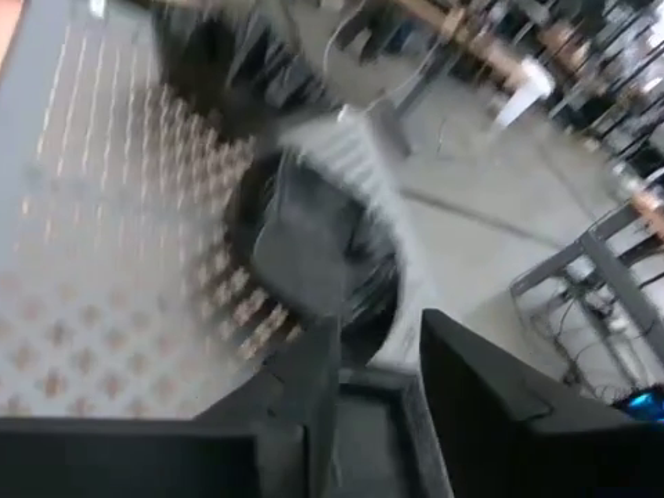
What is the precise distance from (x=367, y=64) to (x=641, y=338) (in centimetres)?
263.1

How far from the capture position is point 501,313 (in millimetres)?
2369

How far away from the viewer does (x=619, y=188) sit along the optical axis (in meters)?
5.643

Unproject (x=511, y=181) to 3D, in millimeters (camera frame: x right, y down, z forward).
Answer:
(1503, -562, 3749)

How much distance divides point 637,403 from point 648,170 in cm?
483.5

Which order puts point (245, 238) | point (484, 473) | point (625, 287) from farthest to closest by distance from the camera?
point (625, 287), point (245, 238), point (484, 473)

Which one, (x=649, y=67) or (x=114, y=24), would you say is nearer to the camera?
(x=114, y=24)

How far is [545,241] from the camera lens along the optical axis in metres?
3.358

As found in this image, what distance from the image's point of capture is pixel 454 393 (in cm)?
8.1

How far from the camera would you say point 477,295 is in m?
2.342

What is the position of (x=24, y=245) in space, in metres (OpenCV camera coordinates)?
(-0.103, -0.001, 0.149)

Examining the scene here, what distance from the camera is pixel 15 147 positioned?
0.556 ft

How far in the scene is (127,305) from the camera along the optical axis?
15.6 centimetres

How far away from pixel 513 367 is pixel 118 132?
197 mm

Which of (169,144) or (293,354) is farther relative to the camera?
(169,144)

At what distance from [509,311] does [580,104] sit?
444.2 cm

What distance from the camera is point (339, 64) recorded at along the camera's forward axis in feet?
10.502

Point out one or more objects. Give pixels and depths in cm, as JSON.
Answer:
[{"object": "dark wavy plate", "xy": [309, 263], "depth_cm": 18.9}]
